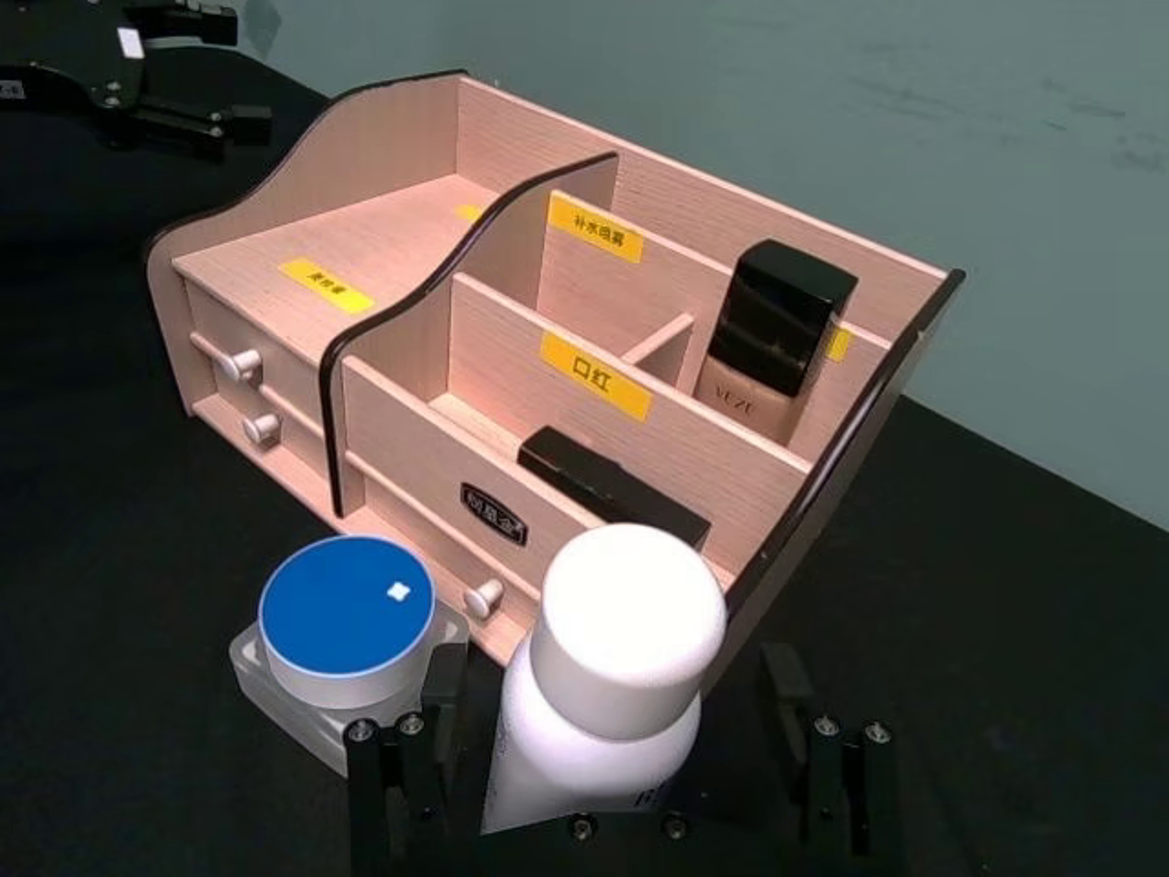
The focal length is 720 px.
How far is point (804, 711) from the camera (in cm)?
14.5
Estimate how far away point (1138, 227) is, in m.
0.364
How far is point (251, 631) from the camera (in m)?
0.236
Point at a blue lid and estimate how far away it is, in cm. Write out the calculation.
Pixel: (347, 603)
Opposite edges: (260, 604), (433, 604)
Size in the image = 433 - 260 = 173 px
Physical size ~ 5.3 cm
Distance = focal length * physical size / size in the image = 720 * 5.3 / 173 = 22.1 cm
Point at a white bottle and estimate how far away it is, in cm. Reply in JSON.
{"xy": [598, 711], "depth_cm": 13.2}
